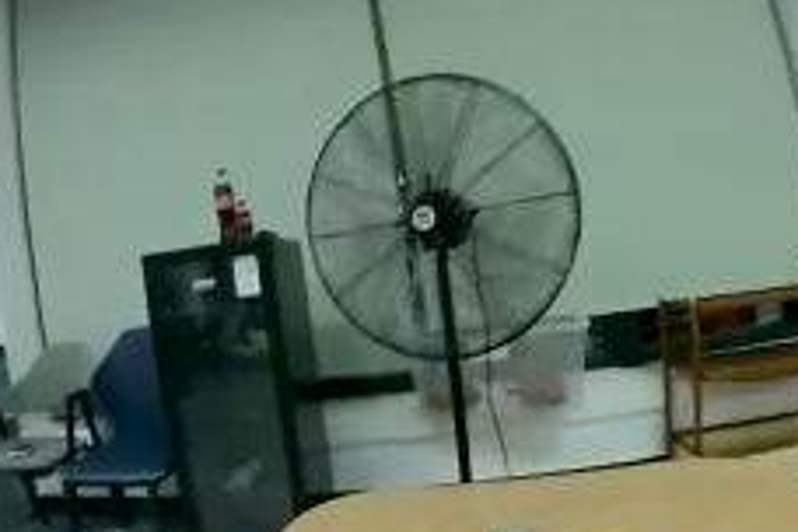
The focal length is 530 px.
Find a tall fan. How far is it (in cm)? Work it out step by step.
Position in the image: (446, 190)
Opposite edges: (310, 200), (543, 312)
Size in the image = √((543 − 310)² + (312 − 200)²) = 259 px
Real size ≈ 71.7 cm
Depth = focal length × real size ÷ size in the image = 530 × 71.7 ÷ 259 = 146.7 cm
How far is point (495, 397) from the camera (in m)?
1.704
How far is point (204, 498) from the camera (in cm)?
147.2
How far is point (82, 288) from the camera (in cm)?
230.0
